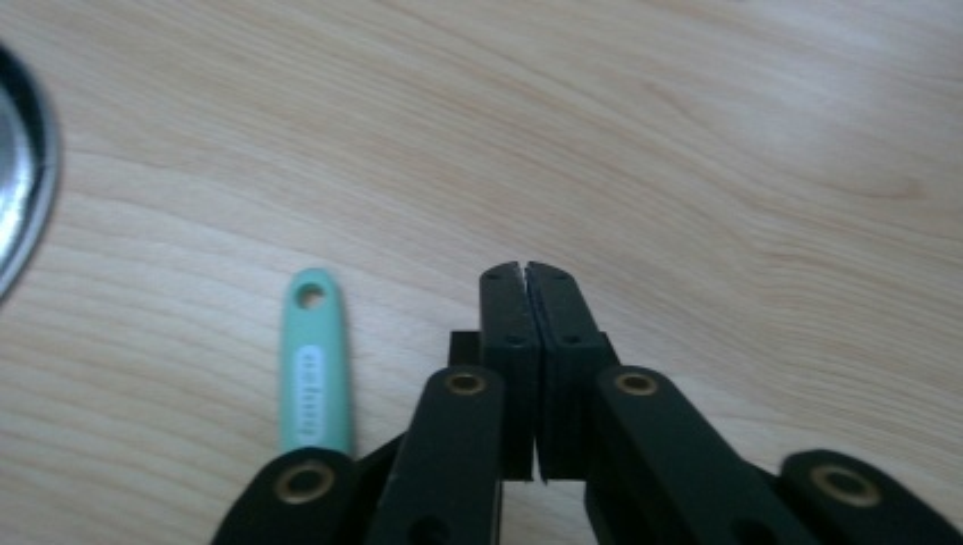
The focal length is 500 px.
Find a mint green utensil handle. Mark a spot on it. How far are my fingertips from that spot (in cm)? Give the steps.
Where the fingertips would meet: at (519, 300), depth ≈ 11.2 cm
Mint green utensil handle: at (316, 380), depth ≈ 12.8 cm
Forward = object depth - fingertip depth = 12.8 - 11.2 = 1.6 cm
Right of the fingertips ≈ -5.1 cm
Down from the fingertips ≈ 2.2 cm
Total distance = √(forward² + right² + down²) = √(1.6² + (-5.1)² + 2.2²) = 5.8 cm
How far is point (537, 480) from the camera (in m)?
0.13
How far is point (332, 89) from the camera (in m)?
0.17
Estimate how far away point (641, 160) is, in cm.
16.4
